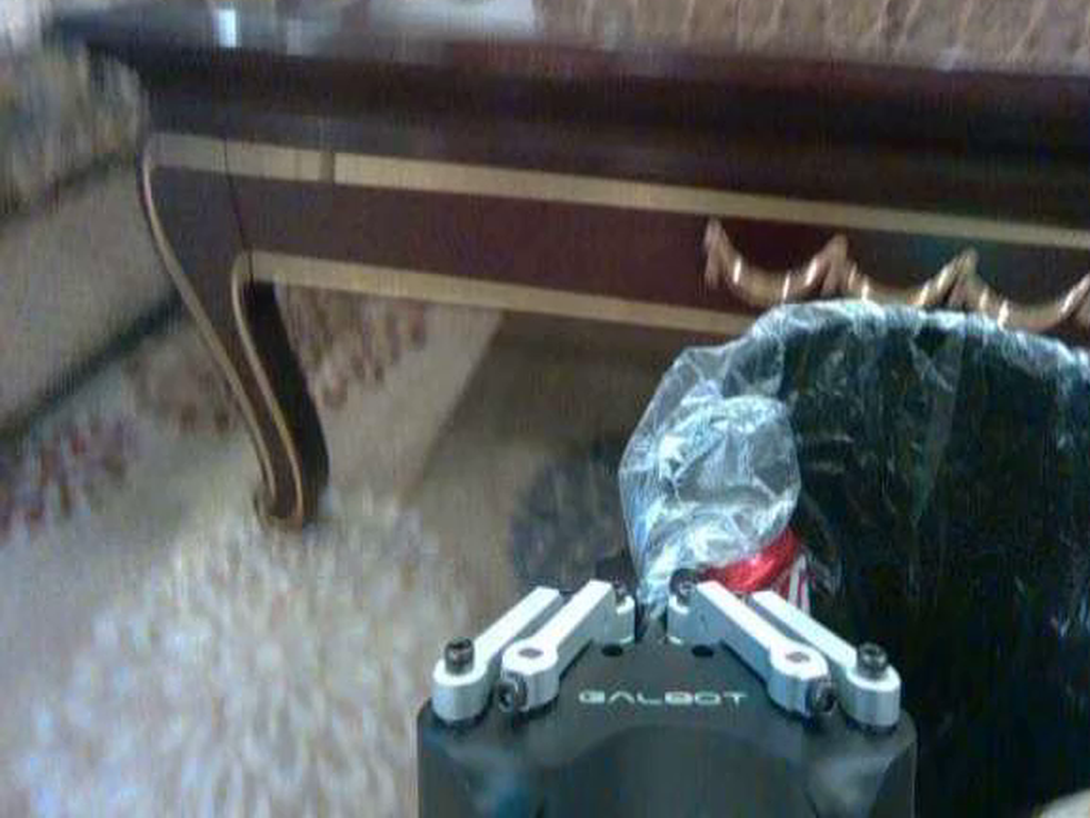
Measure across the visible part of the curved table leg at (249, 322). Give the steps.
True span ≈ 9.7 cm
Edges: (205, 339), (279, 311)
Span in the image = √((279 - 205)² + (339 - 311)²) = 79 px
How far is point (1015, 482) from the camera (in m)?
0.267
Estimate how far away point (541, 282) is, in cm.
64.2
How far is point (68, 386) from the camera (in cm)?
106.5
